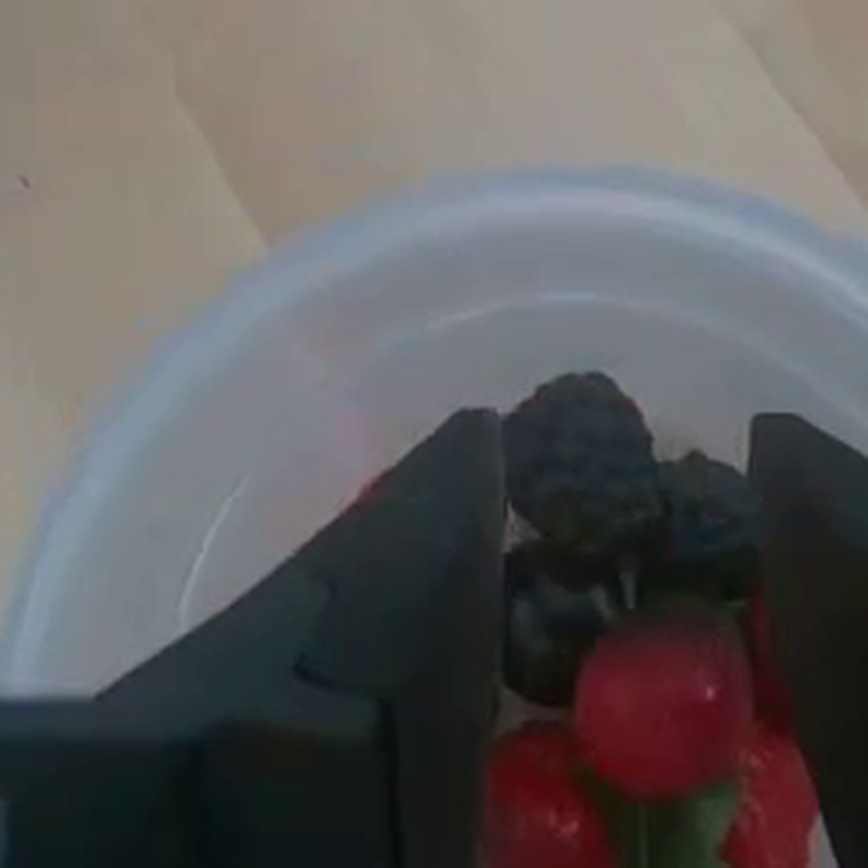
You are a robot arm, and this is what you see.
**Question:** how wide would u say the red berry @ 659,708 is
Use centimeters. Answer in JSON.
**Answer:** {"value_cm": 2.2}

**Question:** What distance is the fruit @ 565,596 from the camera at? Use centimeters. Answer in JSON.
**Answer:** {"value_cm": 15.4}

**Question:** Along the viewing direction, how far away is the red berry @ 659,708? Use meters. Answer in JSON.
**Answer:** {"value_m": 0.137}

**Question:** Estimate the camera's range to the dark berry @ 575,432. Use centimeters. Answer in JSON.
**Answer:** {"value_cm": 15.9}

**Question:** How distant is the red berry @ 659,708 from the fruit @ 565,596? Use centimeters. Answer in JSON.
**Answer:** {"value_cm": 2.3}

